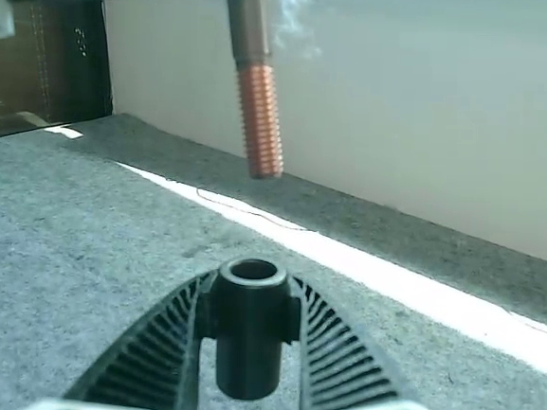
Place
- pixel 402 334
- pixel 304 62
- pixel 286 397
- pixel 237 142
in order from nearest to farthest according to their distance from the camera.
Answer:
pixel 286 397 < pixel 402 334 < pixel 304 62 < pixel 237 142

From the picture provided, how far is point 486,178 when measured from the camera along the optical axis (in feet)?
1.43

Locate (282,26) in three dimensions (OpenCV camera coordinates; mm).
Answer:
(11, -215, 514)

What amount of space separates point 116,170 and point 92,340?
11.79 inches

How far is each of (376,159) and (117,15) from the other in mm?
481

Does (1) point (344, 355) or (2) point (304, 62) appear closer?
(1) point (344, 355)

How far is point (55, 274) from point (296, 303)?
306mm

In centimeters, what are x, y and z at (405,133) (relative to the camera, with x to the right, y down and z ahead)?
(14.5, -7.9, 47.0)

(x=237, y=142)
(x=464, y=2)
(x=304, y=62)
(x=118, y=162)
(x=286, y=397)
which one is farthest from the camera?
(x=237, y=142)

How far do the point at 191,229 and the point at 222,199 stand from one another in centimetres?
7.6

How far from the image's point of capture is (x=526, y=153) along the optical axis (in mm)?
408

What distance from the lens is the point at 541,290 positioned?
0.38m

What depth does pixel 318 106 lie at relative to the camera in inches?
20.60

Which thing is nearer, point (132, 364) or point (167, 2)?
point (132, 364)

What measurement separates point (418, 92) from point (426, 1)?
3.40 inches

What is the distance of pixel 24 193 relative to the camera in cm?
47.6

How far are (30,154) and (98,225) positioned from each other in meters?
0.23

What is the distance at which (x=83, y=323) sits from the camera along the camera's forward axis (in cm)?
30.8

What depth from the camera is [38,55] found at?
0.65 metres

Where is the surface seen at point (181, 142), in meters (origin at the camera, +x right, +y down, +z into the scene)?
(-0.142, -0.097, 0.660)

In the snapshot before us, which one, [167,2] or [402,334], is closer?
[402,334]

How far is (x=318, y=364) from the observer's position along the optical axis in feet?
0.29

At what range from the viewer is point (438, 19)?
41.3 centimetres
